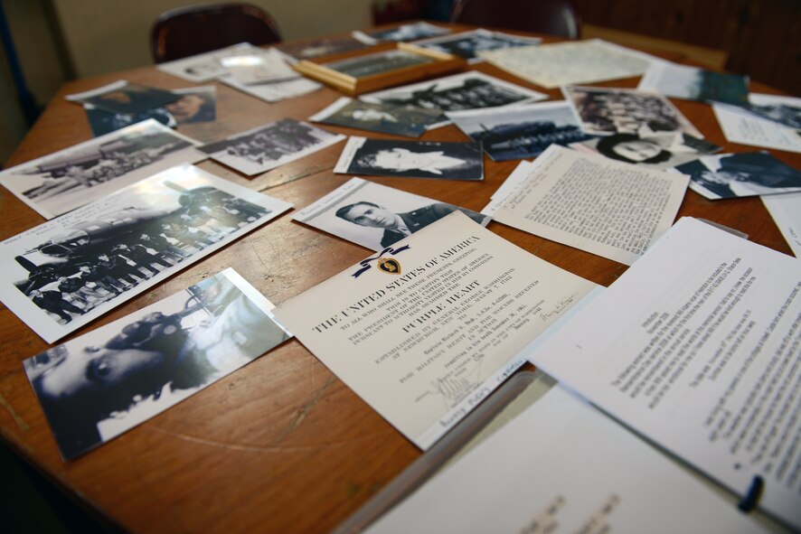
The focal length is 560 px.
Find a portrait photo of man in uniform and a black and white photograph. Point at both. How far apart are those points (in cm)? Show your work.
Portrait photo of man in uniform: pixel (377, 214), depth ≈ 64.7 cm
Black and white photograph: pixel (151, 360), depth ≈ 47.2 cm
Difference in the image plane ≈ 22.9 cm
Depth difference = 64.7 − 47.2 = 17.5 cm
Distance = √(difference in the image plane² + depth difference²) = √(22.9² + 17.5²) = 28.8 cm
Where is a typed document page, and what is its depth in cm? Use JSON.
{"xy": [433, 323], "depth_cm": 49.9}
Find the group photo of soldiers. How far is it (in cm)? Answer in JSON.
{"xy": [127, 250], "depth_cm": 59.2}
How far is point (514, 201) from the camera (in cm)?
67.2
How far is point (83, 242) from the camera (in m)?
0.60
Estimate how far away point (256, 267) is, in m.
0.57
